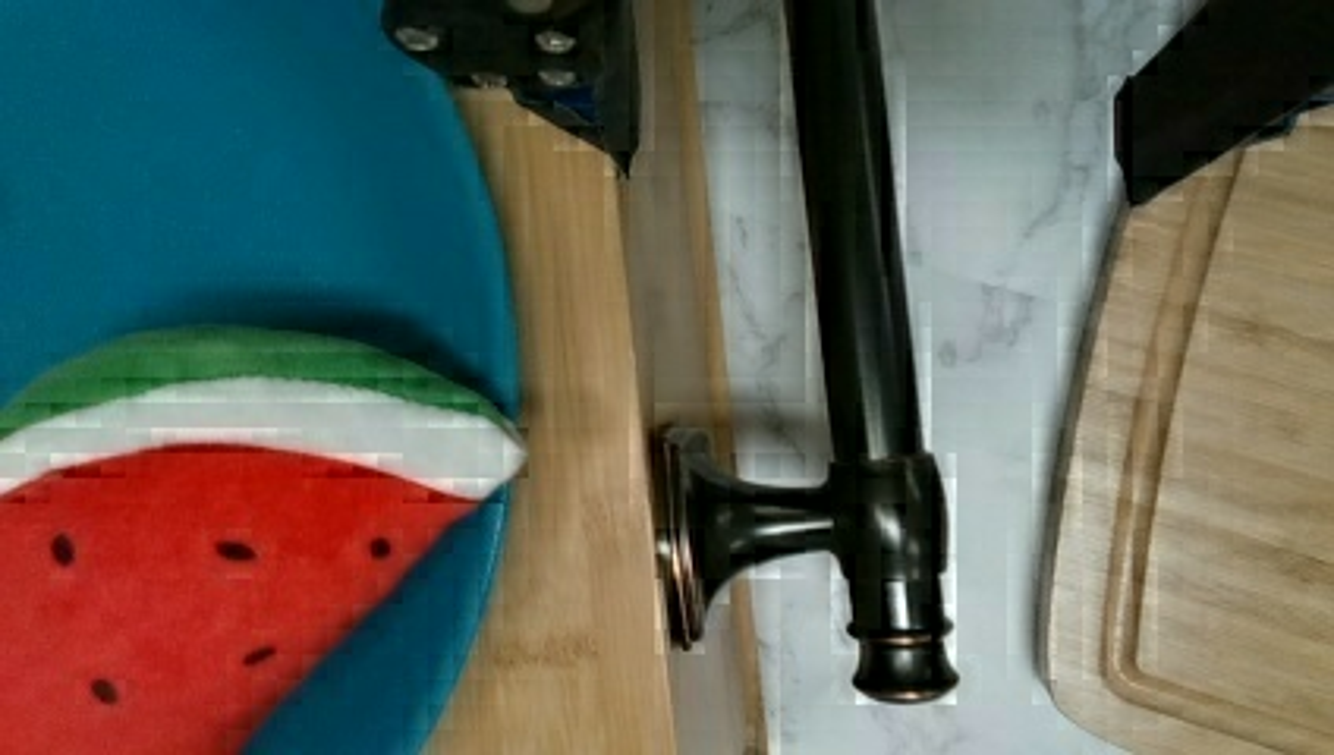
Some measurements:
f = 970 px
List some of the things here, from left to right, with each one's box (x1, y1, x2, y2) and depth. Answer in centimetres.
1. watermelon slice toy: [0, 327, 522, 755]; 14.9 cm
2. blue plate: [0, 0, 519, 755]; 20.6 cm
3. wooden cutting board: [1045, 110, 1334, 755]; 28.0 cm

